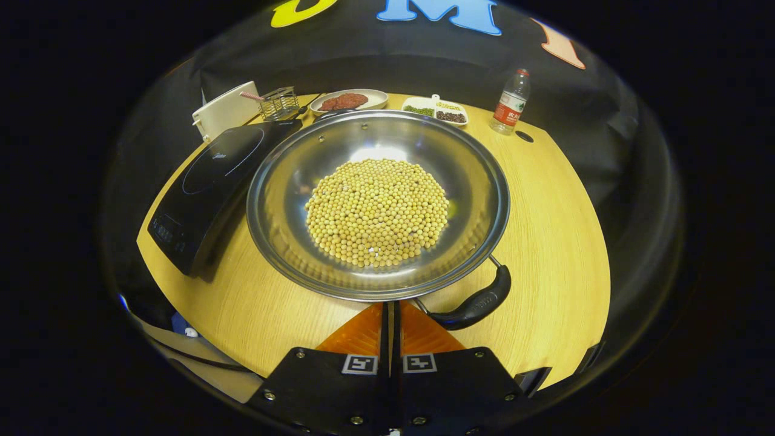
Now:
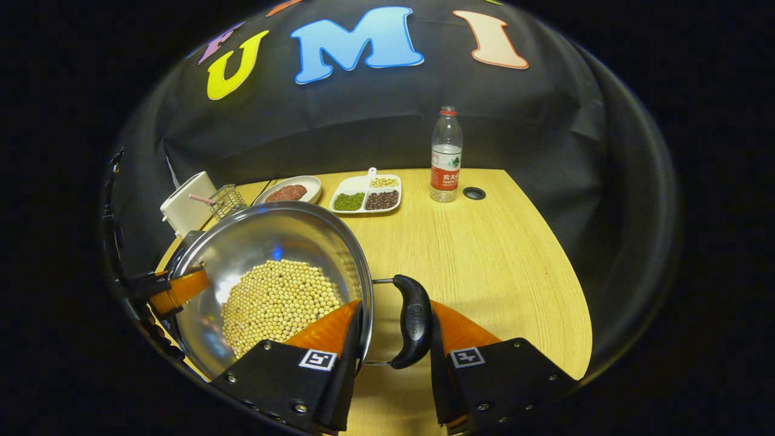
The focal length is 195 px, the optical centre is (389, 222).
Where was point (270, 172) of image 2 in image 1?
[322, 87]
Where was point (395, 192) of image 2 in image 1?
[461, 115]
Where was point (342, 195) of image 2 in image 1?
[410, 107]
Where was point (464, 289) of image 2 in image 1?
[528, 196]
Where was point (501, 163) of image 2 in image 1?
[543, 124]
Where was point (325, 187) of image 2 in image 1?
[389, 100]
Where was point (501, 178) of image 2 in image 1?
[543, 135]
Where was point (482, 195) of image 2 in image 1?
[530, 140]
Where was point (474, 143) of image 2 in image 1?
[528, 102]
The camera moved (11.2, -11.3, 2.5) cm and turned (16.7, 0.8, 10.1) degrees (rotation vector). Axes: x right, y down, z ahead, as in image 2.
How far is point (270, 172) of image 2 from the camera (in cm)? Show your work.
Match in image 1: (322, 87)
Lens distortion: too large to triangulate
Depth by eye ≈ 57.9 cm
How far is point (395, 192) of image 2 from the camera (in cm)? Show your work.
Match in image 1: (461, 115)
Lens distortion: too large to triangulate
Depth by eye ≈ 43.0 cm
